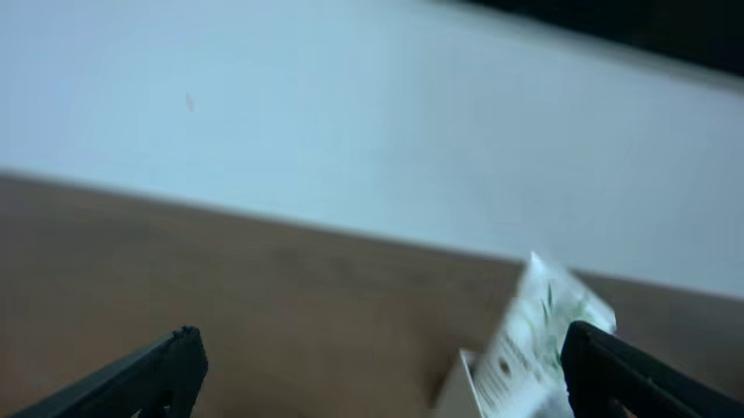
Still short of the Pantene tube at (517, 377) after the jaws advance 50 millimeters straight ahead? Yep.
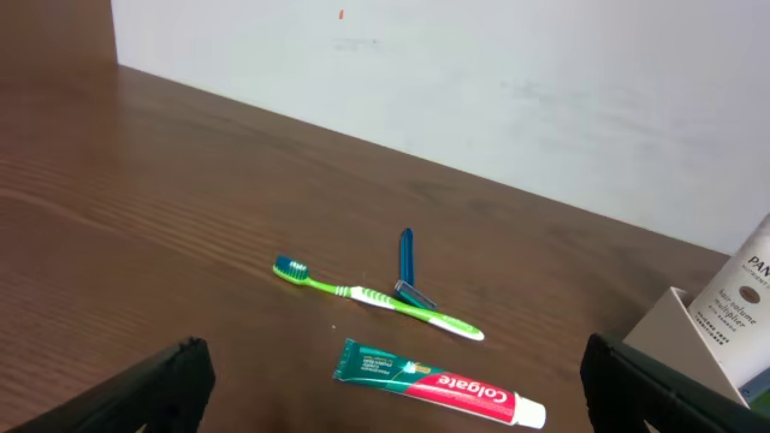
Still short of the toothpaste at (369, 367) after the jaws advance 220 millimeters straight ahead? Nope.
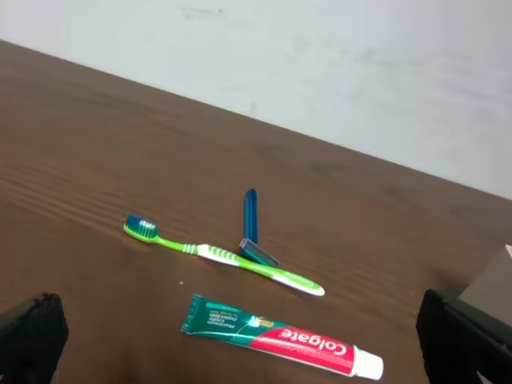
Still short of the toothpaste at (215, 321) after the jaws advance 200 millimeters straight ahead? Nope.
